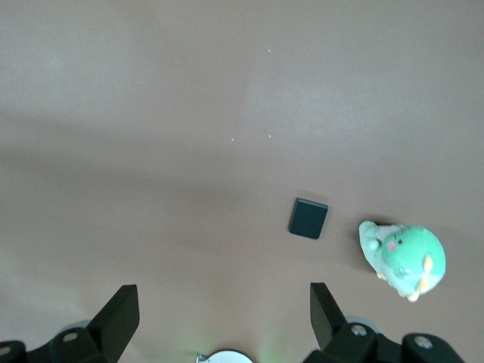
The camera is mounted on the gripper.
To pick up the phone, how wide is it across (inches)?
2.8 inches.
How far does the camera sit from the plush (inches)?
19.9 inches.
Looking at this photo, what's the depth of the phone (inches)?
26.3 inches.
